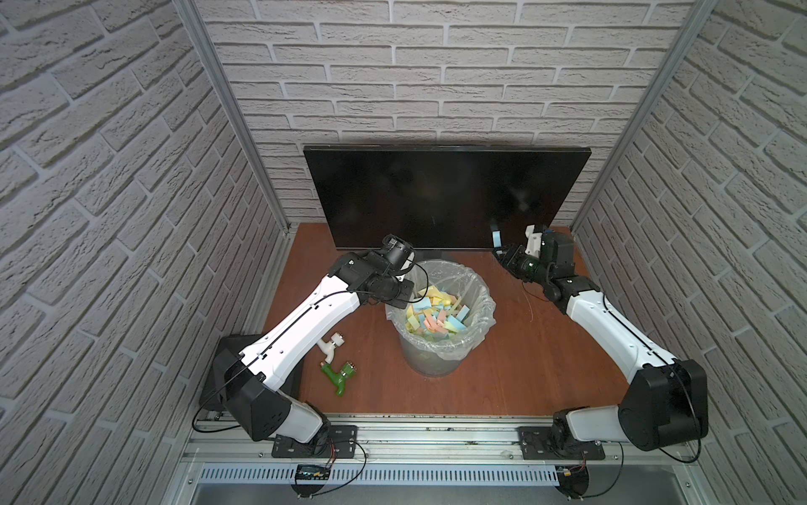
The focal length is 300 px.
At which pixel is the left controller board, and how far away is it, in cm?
(303, 471), 73.4 cm
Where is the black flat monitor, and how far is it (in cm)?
(442, 197), 97.7 cm
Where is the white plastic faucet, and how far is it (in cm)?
(327, 348), 89.6 cm
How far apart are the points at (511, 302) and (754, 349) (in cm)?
53.7
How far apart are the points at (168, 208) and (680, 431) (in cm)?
101.0
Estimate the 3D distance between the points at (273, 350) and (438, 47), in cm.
79.5
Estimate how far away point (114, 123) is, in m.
0.543
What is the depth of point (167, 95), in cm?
66.4
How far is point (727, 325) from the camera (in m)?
0.653
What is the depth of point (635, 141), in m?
0.943
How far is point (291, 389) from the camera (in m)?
0.781
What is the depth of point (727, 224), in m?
0.650
